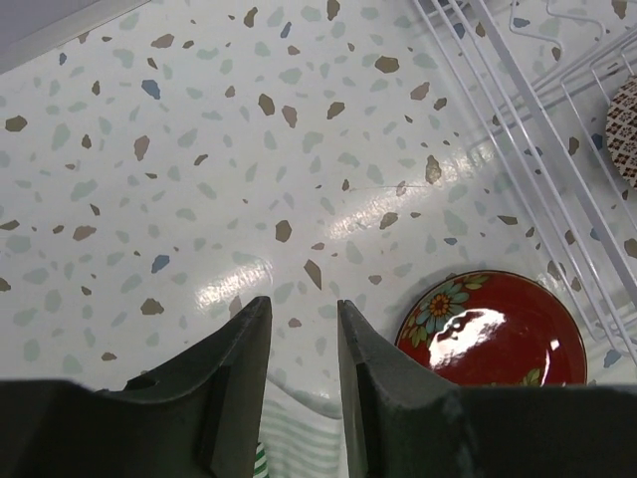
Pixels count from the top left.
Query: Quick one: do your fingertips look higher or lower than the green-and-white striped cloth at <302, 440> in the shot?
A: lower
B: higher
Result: B
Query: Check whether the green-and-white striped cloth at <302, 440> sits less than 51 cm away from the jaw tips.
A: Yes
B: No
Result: A
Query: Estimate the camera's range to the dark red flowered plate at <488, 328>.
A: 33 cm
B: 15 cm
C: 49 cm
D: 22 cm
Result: A
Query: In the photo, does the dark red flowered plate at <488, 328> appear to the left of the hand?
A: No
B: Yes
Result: A
